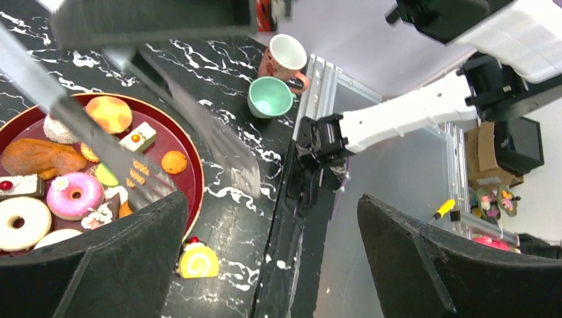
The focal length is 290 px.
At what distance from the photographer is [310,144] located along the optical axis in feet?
1.901

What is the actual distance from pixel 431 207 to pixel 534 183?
5.599 feet

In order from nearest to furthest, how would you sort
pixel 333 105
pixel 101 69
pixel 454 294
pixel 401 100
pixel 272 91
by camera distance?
pixel 454 294, pixel 401 100, pixel 101 69, pixel 272 91, pixel 333 105

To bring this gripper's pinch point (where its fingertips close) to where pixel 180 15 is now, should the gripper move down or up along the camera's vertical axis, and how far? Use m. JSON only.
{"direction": "up", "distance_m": 0.080}

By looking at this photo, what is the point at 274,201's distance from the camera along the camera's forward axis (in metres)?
0.569

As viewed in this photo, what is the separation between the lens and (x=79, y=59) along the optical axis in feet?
1.629

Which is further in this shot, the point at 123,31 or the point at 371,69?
the point at 371,69

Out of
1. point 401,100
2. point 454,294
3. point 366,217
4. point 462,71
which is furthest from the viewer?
point 401,100

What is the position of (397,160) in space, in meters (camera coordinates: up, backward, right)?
(0.003, -0.764, 0.327)

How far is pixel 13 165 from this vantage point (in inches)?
15.50

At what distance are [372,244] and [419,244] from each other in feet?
0.139

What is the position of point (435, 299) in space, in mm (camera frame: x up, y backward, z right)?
(-37, -77, 43)

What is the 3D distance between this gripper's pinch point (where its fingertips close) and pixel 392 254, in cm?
6.5

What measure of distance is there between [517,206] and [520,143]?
1.383 ft

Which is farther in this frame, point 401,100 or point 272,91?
point 272,91

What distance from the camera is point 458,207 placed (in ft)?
2.604

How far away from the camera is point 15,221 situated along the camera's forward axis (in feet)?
1.248

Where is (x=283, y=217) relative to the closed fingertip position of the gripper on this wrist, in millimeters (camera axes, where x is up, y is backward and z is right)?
(-93, -418, 19)

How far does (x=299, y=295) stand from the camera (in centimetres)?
52.9

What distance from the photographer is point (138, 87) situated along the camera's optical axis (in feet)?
1.728

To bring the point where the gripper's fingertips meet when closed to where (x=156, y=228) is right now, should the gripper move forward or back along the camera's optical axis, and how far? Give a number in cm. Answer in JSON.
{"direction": "back", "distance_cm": 3.9}

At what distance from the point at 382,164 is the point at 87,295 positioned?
0.735 m

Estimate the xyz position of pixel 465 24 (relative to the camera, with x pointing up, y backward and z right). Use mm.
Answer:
(98, -202, 135)

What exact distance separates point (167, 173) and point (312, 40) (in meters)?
0.472

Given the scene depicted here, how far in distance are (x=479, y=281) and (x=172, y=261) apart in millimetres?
114

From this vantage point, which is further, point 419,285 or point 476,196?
point 476,196

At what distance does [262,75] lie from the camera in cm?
61.2
